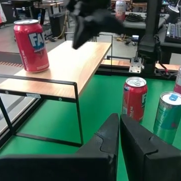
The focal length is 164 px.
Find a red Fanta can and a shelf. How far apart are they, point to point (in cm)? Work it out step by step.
Red Fanta can: pixel (31, 45), depth ≈ 37.9 cm
Shelf: pixel (68, 63), depth ≈ 47.5 cm
Gap in the image plane ≈ 7.0 cm
Depth gap = 47.5 − 37.9 = 9.6 cm
Distance = √(gap in the image plane² + depth gap²) = √(7.0² + 9.6²) = 11.9 cm
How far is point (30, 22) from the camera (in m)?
0.371
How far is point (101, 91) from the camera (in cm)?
63.1
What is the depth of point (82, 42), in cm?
37.5
